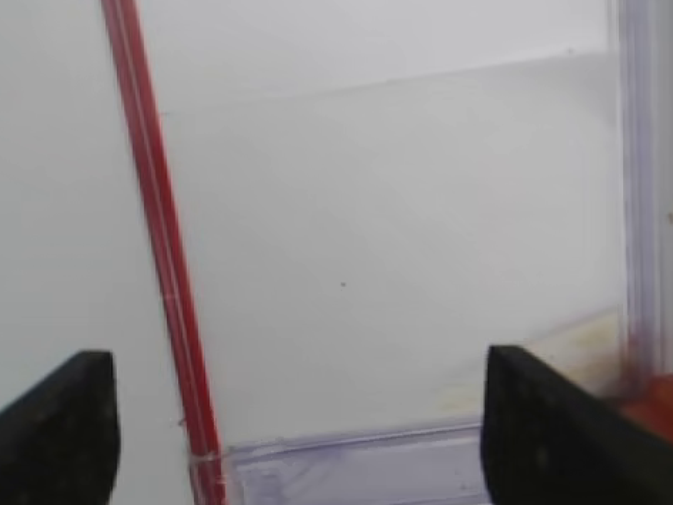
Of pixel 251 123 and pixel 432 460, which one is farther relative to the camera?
pixel 432 460

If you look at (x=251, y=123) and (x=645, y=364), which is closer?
(x=251, y=123)

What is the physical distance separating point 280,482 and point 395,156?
132 millimetres

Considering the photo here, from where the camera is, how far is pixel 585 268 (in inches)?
9.98

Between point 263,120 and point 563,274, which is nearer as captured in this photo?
point 263,120

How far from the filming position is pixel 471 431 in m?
0.269

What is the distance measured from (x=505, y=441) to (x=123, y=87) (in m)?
0.169

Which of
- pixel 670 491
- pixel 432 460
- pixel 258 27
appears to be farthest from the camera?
pixel 432 460

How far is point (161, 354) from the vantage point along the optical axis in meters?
0.251

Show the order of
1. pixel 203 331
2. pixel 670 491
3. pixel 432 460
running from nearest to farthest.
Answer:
pixel 670 491, pixel 203 331, pixel 432 460

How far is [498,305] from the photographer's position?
25.5 centimetres

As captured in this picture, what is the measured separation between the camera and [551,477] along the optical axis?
9.6 cm

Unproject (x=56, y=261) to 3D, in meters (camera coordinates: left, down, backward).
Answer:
(0.097, 0.003, -0.238)

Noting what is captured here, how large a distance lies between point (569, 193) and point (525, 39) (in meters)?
0.054

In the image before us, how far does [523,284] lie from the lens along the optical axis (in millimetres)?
254

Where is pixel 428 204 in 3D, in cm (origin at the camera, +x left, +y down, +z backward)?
(-3.2, -1.6, -24.2)

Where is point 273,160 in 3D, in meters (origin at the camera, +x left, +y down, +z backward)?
(0.021, -0.031, -0.234)

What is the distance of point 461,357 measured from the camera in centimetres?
26.0

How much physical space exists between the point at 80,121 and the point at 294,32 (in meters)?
0.076

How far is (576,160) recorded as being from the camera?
0.794 ft

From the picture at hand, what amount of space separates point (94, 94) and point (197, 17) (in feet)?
0.137

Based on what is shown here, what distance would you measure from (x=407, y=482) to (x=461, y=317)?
7.0 centimetres

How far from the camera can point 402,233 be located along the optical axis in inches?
9.63
